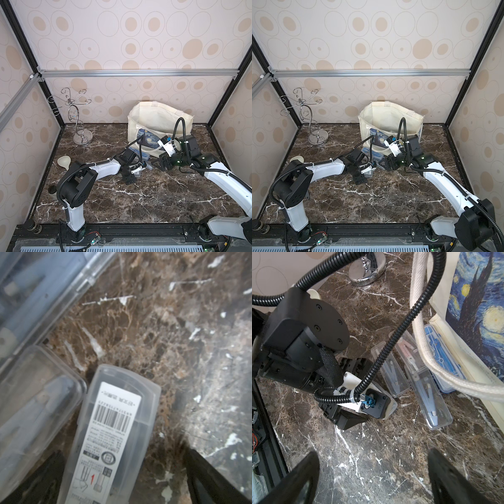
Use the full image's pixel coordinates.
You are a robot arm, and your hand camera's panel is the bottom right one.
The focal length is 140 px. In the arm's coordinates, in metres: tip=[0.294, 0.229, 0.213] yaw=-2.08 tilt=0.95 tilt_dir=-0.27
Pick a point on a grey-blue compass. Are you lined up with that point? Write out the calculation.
Grey-blue compass: at (392, 374)
Where the gripper would land if it went straight down: (407, 452)
Gap right in the image ≈ -0.015 m
Gap up in the image ≈ 0.151 m
Image right, in the arm's axes = (cos(yaw), sin(yaw)) = (cos(-2.08), sin(-2.08)) = (-0.487, -0.873)
Image up, in the arm's axes = (-sin(yaw), cos(yaw)) = (0.873, -0.487)
Move = gap right × image right + gap up × image up = -0.015 × (-0.487, -0.873) + 0.151 × (0.873, -0.487) = (0.139, -0.060) m
Target = tip + move = (0.294, 0.229) + (0.139, -0.060) = (0.433, 0.169) m
Distance to move = √(0.139² + (-0.060)²) = 0.151 m
Lined up (within 0.02 m)? 0.151 ≥ 0.02, so no
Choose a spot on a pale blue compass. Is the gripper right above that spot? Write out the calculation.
Pale blue compass: at (431, 402)
Where the gripper would land if it went straight down: (407, 452)
Gap right in the image ≈ 0.056 m
Gap up in the image ≈ 0.082 m
Image right, in the arm's axes = (cos(yaw), sin(yaw)) = (cos(-2.08), sin(-2.08)) = (-0.487, -0.873)
Image up, in the arm's axes = (-sin(yaw), cos(yaw)) = (0.873, -0.487)
Move = gap right × image right + gap up × image up = 0.056 × (-0.487, -0.873) + 0.082 × (0.873, -0.487) = (0.044, -0.089) m
Target = tip + move = (0.294, 0.229) + (0.044, -0.089) = (0.338, 0.140) m
Distance to move = √(0.044² + (-0.089)²) = 0.099 m
Lined up (within 0.02 m)? 0.099 ≥ 0.02, so no
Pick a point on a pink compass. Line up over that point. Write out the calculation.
Pink compass: at (406, 351)
Where the gripper would land if it went straight down: (407, 452)
Gap right in the image ≈ 0.020 m
Gap up in the image ≈ 0.189 m
Image right, in the arm's axes = (cos(yaw), sin(yaw)) = (cos(-2.08), sin(-2.08)) = (-0.487, -0.873)
Image up, in the arm's axes = (-sin(yaw), cos(yaw)) = (0.873, -0.487)
Move = gap right × image right + gap up × image up = 0.020 × (-0.487, -0.873) + 0.189 × (0.873, -0.487) = (0.155, -0.110) m
Target = tip + move = (0.294, 0.229) + (0.155, -0.110) = (0.449, 0.119) m
Distance to move = √(0.155² + (-0.110)²) = 0.190 m
Lined up already (within 0.02 m)? 0.190 ≥ 0.02, so no
